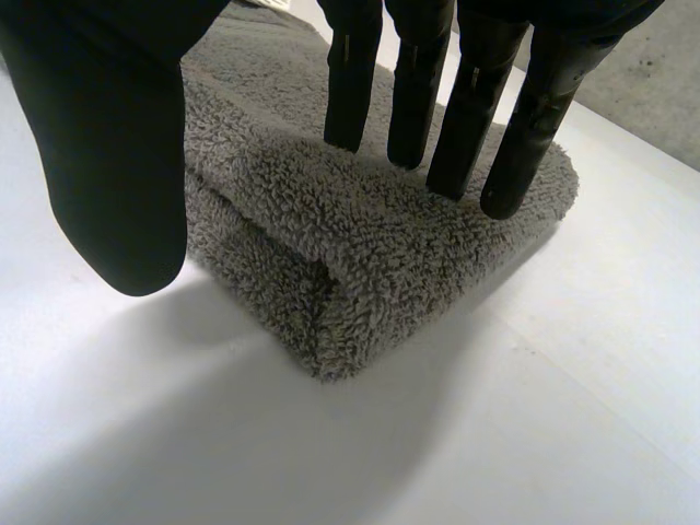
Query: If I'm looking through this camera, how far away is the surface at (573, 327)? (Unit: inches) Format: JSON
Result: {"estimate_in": 7.5}
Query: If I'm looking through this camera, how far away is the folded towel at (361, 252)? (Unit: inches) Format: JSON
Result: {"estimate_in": 4.7}
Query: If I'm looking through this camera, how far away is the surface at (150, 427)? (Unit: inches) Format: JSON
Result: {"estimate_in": 4.1}
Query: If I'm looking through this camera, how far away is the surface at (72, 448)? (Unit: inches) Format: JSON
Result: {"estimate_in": 3.8}
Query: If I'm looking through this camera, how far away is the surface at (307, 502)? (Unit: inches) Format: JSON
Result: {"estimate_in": 4.1}
